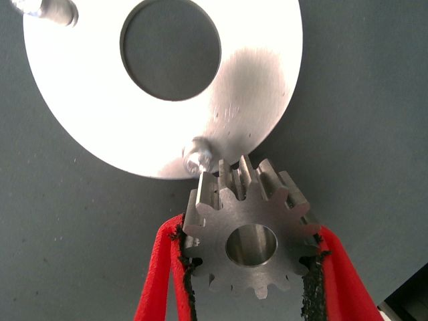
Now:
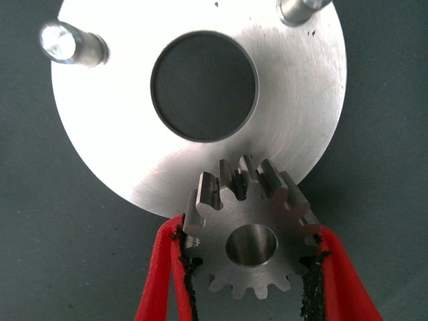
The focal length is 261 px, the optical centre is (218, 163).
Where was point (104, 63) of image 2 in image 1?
[75, 23]
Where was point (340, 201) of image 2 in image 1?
[302, 157]
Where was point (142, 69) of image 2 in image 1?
[112, 29]
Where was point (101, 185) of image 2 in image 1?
[78, 143]
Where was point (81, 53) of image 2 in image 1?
[50, 6]
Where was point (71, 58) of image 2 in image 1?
[39, 10]
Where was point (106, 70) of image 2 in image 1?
[77, 31]
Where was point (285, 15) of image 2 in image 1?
out of view
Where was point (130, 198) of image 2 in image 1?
[106, 154]
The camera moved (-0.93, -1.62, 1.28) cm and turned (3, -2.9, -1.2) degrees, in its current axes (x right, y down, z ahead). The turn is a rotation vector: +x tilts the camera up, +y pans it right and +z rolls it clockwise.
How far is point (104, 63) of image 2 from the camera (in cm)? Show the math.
In image 1: (75, 23)
Lens distortion: small
With the camera's turn undone = (75, 23) rotated by (-3, 2.9, 1.2) degrees = (98, 41)
Disparity in y = 41 - 63 = -22 px
Pixels from centre = 41 - 163 = -122 px
Depth = (focal length × move down - pixels from centre × move ahead) / disparity = (261 × (-1.62) - (-122) × 1.28) / (-22) = (-422.82 - (-156.16)) / (-22) = -266.66 / (-22) = 12.1 cm
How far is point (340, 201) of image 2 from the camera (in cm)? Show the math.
In image 1: (302, 157)
Lens distortion: small
With the camera's turn undone = (302, 157) rotated by (-3, 2.9, 1.2) degrees = (317, 173)
Disparity in y = 173 - 201 = -28 px
Pixels from centre = 173 - 163 = 10 px
Depth = (focal length × move down - pixels from centre × move ahead) / disparity = (261 × (-1.62) - 10 × 1.28) / (-28) = (-422.82 - 12.8) / (-28) = -435.62 / (-28) = 15.6 cm
